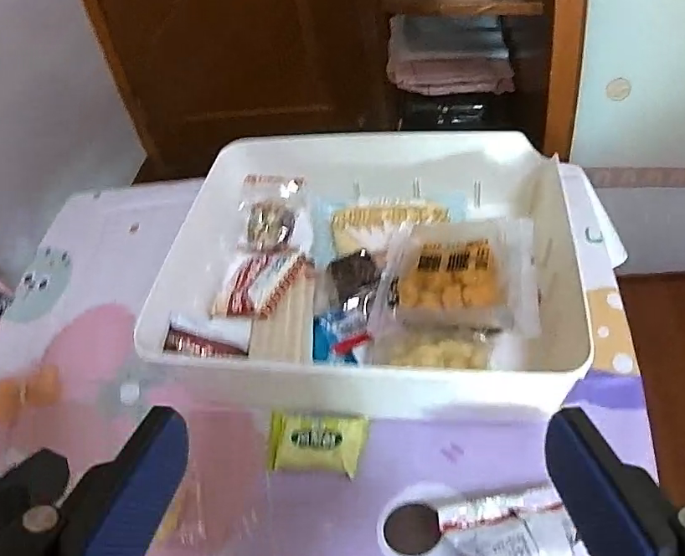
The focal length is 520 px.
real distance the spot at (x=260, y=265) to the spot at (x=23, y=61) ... 115.4cm
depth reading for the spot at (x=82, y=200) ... 62.8cm
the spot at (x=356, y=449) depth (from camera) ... 35.0cm
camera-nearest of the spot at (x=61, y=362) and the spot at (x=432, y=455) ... the spot at (x=432, y=455)
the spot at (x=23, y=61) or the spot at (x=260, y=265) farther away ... the spot at (x=23, y=61)
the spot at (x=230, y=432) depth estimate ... 38.2cm
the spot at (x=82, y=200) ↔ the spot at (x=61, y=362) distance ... 26.5cm
